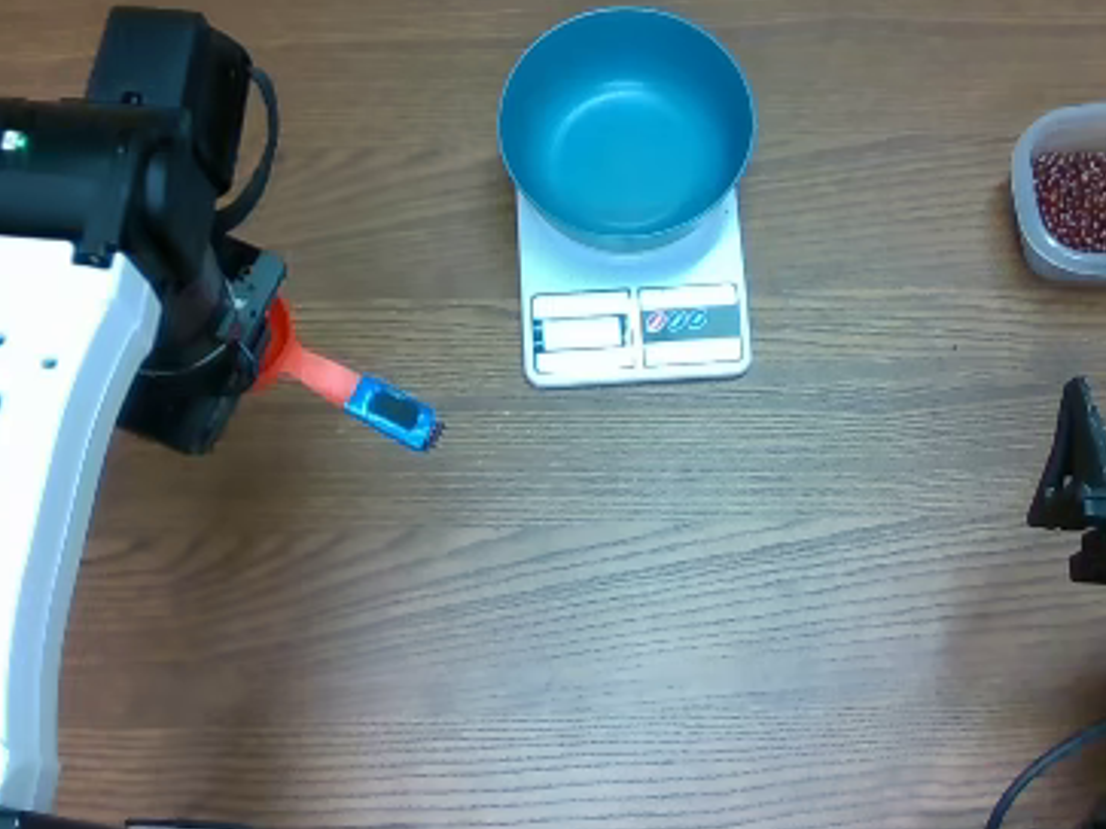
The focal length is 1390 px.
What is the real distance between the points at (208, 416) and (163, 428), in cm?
2.1
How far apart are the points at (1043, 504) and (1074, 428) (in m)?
0.046
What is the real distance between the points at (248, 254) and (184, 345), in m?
0.082
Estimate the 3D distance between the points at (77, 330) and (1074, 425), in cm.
51.9
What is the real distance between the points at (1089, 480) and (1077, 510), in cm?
1.7
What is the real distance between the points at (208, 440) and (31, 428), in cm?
20.5
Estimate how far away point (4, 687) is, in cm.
41.0
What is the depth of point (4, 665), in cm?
41.2
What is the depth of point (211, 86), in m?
0.577
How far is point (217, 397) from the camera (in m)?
0.638
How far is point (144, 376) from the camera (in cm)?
62.8
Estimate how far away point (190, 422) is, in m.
0.633
